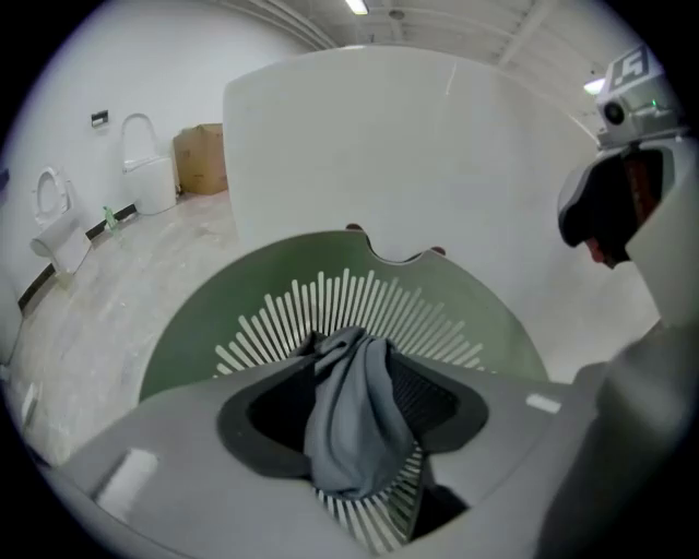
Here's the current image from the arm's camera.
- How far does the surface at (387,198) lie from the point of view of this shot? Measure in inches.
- 9.0 in
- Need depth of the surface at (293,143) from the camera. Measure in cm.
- 22.8 cm
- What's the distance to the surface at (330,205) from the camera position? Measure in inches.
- 10.8 in
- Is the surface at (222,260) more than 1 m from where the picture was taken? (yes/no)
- no
